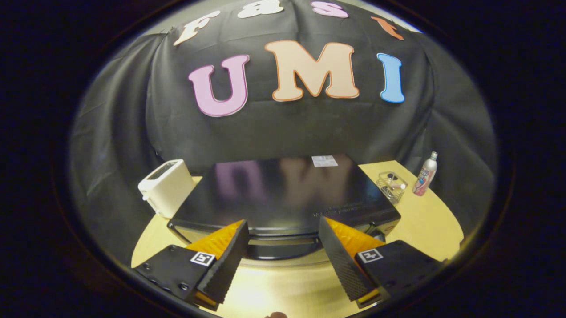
Out of the white pop-up toaster at pixel (165, 187) and the black toaster oven at pixel (283, 194), the one further from the camera is the white pop-up toaster.
As the crow flies, the black toaster oven at pixel (283, 194) to the white pop-up toaster at pixel (165, 187) is 389 mm.
The scene depth at the surface at (373, 209) is 147 mm.
